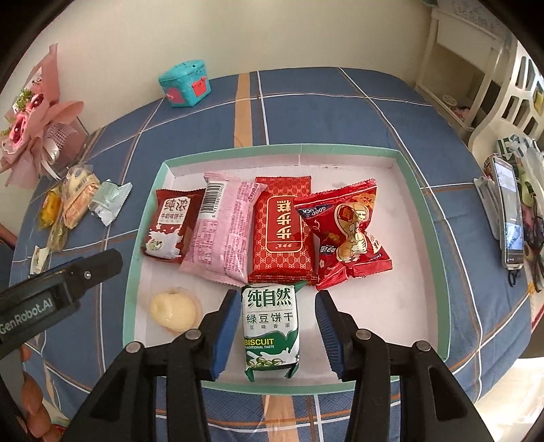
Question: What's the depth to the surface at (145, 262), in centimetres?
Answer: 18.9 centimetres

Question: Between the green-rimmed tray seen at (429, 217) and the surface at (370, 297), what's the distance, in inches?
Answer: 4.0 inches

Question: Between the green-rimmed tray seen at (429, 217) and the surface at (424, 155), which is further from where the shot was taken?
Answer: the surface at (424, 155)

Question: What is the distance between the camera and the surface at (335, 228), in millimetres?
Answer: 154 millimetres

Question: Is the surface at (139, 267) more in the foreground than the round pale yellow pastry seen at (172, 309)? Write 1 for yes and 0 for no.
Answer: 0

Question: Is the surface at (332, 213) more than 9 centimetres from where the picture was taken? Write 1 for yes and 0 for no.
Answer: 1

